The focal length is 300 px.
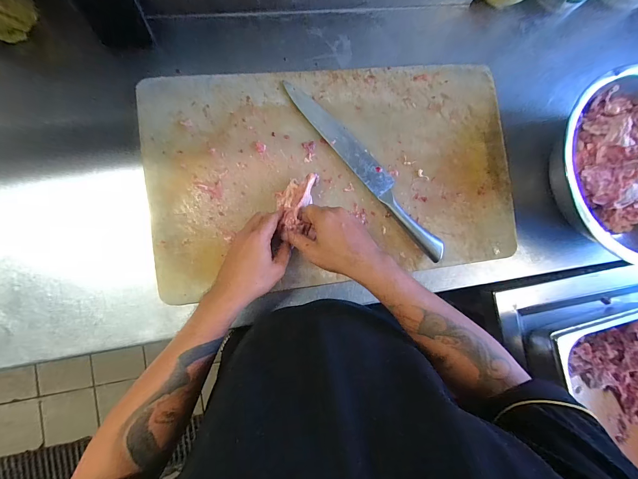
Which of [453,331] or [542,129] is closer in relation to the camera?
[453,331]

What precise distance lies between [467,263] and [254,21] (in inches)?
21.21

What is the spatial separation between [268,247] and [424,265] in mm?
269

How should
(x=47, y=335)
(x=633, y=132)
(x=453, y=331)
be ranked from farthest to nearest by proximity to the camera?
1. (x=633, y=132)
2. (x=47, y=335)
3. (x=453, y=331)

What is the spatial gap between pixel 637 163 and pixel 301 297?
574 millimetres

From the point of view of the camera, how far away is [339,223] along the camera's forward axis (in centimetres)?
38.7

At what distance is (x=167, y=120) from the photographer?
0.460m

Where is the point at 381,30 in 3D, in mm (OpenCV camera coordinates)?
(111, -375, 542)

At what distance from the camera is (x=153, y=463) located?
304 millimetres

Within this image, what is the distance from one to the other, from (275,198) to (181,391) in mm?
283

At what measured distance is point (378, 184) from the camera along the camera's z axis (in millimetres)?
494

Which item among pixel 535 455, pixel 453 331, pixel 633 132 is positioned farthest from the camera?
pixel 633 132

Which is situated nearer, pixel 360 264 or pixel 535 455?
pixel 535 455

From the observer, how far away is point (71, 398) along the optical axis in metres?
1.251

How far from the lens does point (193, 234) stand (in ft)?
1.500

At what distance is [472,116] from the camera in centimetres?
53.4

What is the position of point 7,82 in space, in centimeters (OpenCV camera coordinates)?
(-46.1, -23.3, 44.6)

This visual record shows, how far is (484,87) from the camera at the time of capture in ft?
1.777

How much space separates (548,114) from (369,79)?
1.138ft

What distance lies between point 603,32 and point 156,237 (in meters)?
0.945

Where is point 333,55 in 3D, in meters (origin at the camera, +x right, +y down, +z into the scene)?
(0.026, -0.318, 0.522)

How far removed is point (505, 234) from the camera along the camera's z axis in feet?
1.736

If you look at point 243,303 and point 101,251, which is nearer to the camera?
point 243,303
